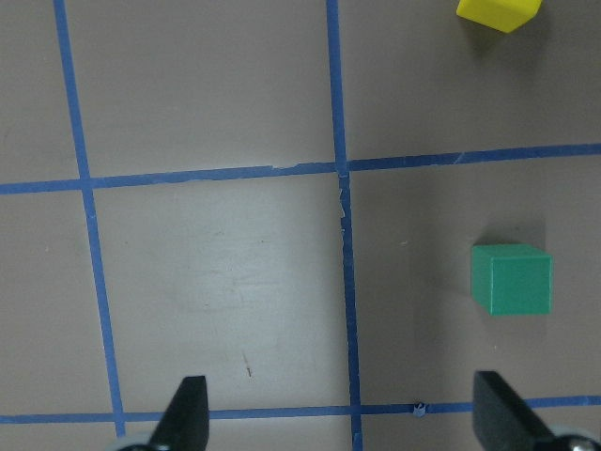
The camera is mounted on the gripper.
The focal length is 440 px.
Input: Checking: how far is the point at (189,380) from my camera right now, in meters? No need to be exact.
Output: 0.14 m
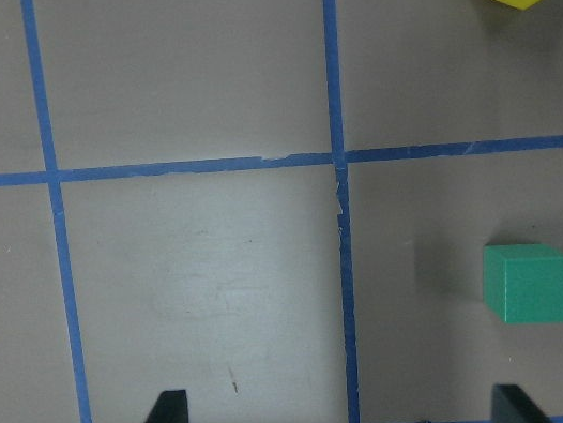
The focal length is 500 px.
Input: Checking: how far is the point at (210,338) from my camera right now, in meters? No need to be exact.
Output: 0.43 m
